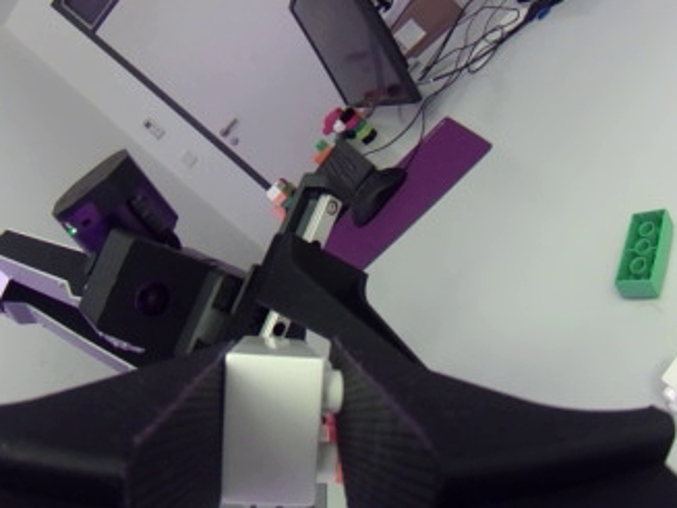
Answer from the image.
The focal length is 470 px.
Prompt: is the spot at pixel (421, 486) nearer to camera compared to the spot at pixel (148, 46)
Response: Yes.

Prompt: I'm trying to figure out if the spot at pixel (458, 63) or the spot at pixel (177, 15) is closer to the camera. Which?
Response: The spot at pixel (458, 63).

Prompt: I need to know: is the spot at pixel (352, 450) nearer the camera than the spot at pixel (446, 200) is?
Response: Yes.

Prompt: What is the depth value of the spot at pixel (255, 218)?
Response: 282.4 cm.

